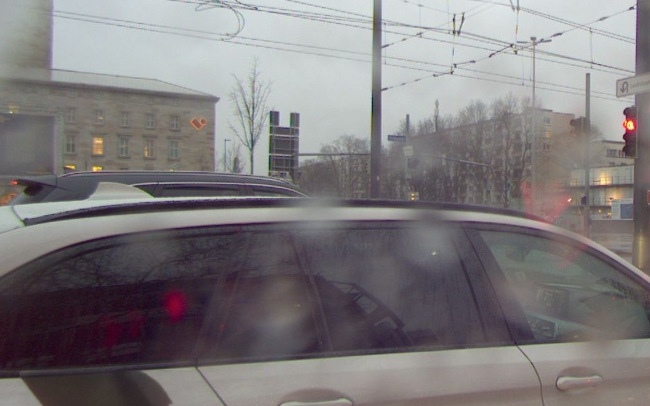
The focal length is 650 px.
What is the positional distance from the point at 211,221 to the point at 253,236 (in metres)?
0.17

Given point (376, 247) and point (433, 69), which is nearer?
point (376, 247)

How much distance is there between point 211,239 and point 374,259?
0.59 metres

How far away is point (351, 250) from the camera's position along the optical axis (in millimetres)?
2293

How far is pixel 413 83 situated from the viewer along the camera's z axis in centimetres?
2314

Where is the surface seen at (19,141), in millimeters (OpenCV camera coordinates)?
(-21375, -4195, 51422)

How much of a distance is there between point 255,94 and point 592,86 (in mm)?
11957

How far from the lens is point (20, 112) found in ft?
169

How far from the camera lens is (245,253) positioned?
6.95 feet

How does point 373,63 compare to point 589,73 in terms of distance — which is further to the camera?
point 373,63

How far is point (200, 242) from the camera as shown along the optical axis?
2038 millimetres

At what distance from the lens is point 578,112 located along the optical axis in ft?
50.5

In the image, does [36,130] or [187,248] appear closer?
[187,248]

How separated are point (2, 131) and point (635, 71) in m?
47.5

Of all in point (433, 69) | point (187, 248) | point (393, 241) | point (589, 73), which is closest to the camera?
point (187, 248)

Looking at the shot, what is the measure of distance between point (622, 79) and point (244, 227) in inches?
553

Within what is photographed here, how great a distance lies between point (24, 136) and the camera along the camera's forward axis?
51500mm

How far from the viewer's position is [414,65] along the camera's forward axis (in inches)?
904

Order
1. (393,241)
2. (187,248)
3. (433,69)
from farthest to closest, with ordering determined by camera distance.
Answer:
1. (433,69)
2. (393,241)
3. (187,248)

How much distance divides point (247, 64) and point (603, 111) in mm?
12570

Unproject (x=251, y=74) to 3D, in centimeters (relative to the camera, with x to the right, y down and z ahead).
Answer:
(-239, -412, 2266)

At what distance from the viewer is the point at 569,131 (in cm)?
1541

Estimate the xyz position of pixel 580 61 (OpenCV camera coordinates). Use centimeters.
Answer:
(578, -310, 1410)
